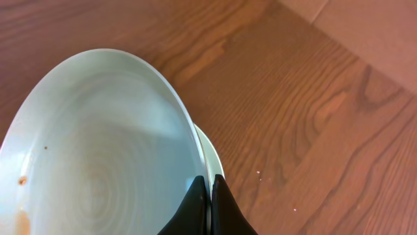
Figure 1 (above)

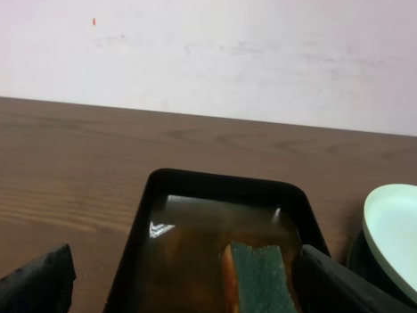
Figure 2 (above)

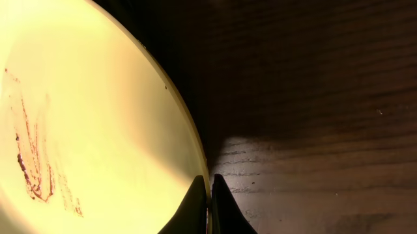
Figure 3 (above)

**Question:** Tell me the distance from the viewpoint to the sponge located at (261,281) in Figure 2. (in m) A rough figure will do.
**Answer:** 0.25 m.

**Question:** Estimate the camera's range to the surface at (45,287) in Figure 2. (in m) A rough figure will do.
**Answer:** 0.08 m.

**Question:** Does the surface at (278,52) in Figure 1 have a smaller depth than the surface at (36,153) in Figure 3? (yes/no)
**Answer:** No.

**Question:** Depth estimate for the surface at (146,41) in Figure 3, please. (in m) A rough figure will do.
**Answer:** 0.11 m.

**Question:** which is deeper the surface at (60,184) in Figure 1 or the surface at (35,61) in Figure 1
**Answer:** The surface at (35,61) in Figure 1.

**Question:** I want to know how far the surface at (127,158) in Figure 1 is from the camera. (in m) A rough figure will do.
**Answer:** 0.10 m.

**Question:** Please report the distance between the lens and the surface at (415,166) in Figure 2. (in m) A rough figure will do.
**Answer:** 0.53 m.

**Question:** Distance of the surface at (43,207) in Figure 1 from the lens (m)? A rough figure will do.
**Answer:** 0.12 m.

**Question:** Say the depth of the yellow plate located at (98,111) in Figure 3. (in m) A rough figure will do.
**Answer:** 0.11 m.

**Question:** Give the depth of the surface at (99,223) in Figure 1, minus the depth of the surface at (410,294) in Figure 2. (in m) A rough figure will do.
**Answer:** -0.15 m.

